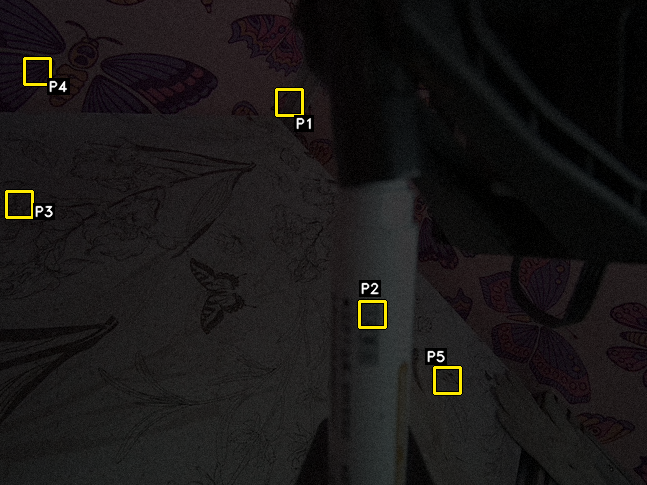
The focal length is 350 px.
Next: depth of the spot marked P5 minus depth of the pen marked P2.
Approximately 17.6 inches.
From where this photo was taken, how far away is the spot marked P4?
17.4 inches from the camera.
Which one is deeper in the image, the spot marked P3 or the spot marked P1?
the spot marked P1
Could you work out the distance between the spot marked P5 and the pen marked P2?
It comes to 20.2 inches.
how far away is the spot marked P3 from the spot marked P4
About 6.6 inches.
